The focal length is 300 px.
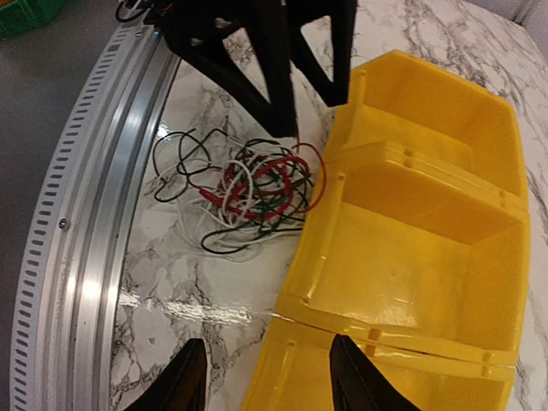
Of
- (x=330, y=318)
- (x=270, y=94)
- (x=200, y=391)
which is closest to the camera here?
(x=200, y=391)

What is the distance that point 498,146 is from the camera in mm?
222

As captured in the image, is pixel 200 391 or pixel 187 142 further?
pixel 187 142

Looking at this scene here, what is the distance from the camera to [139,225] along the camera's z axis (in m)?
0.246

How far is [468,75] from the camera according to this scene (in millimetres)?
335

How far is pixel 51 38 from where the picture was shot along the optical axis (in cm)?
36.2

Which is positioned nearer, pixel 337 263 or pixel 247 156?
pixel 337 263

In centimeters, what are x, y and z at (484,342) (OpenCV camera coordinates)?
(16.6, 10.7, 16.6)

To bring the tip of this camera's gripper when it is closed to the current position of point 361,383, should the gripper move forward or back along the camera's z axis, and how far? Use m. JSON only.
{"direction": "back", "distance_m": 0.028}

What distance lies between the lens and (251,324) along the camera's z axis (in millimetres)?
218

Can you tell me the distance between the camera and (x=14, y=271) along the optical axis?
0.226 meters

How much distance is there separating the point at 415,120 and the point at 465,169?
3.05 inches

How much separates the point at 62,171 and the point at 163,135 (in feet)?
0.403

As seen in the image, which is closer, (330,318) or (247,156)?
(330,318)

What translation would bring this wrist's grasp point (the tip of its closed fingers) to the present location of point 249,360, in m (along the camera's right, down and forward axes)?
(-0.015, 0.070, 0.114)

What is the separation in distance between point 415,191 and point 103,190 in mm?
277

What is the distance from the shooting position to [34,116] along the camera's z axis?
298 mm

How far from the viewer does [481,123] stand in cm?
25.1

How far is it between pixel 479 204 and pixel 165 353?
26.7 centimetres

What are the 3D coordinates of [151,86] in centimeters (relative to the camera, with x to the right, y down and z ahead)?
(-13.5, -13.7, 30.9)

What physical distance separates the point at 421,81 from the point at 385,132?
0.216ft

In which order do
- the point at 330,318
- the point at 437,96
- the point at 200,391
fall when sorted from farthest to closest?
1. the point at 437,96
2. the point at 330,318
3. the point at 200,391

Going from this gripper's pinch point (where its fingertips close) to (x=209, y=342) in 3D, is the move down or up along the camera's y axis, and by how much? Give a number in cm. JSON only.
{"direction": "down", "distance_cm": 5.8}

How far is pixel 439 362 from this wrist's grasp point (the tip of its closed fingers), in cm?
11.7

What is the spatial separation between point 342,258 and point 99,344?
0.223 meters

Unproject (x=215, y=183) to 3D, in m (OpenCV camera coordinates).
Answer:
(-0.046, -0.018, 0.261)

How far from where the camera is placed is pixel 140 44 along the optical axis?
0.338 meters
